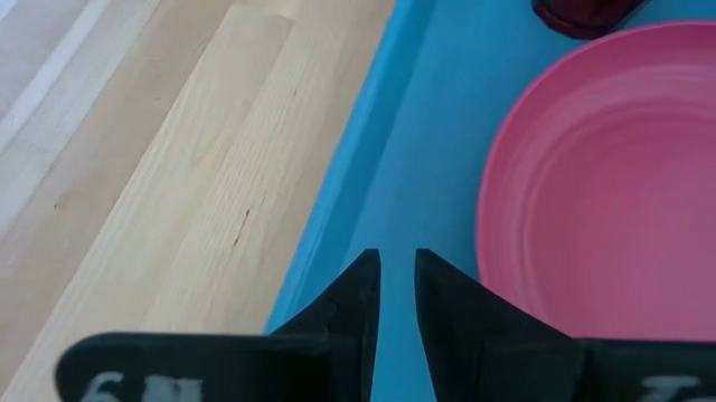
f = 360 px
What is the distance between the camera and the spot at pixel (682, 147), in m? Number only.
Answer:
0.206
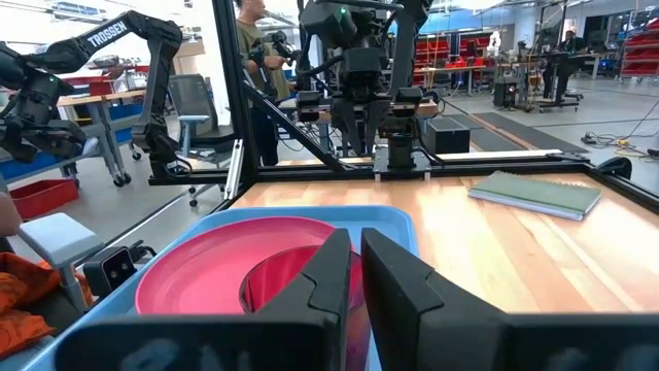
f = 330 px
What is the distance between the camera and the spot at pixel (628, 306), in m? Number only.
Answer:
0.320
